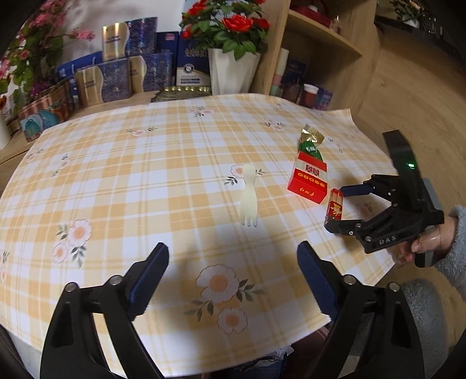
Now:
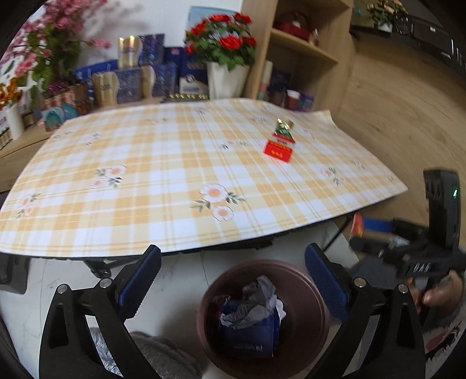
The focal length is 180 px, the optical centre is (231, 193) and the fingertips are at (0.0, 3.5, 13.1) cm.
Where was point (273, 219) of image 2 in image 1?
[300, 318]
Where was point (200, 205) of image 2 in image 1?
[199, 309]
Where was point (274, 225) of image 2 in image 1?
[301, 327]
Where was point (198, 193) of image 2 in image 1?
[195, 286]
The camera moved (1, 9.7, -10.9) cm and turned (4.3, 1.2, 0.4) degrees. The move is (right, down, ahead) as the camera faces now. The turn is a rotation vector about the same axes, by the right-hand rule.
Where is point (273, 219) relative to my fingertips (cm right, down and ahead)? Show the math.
Same point in image 1: (300, 318)
Lens distortion: too large to triangulate
Estimated depth ≈ 23.6 cm
Right of the camera = (x − centre x) × depth / focal length = (273 − 231) × 23.6 / 180 = 5.5 cm
Down from the camera = (y − centre y) × depth / focal length = (219 − 193) × 23.6 / 180 = 3.4 cm
Offset = (right, down, depth) − fingertips = (5.5, 3.4, 23.6) − (0.0, 3.5, 13.1) = (5.5, -0.1, 10.5) cm
Between the fingers? no
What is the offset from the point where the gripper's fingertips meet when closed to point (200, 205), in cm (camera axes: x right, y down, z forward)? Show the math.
Same point in image 1: (199, 309)
Lens distortion: too large to triangulate
Estimated depth ≈ 23.3 cm
Right of the camera = (x − centre x) × depth / focal length = (200 − 231) × 23.3 / 180 = -4.0 cm
Down from the camera = (y − centre y) × depth / focal length = (205 − 193) × 23.3 / 180 = 1.6 cm
Offset = (right, down, depth) − fingertips = (-4.0, 1.6, 23.3) − (0.0, 3.5, 13.1) = (-4.0, -1.9, 10.2) cm
Between the fingers? no
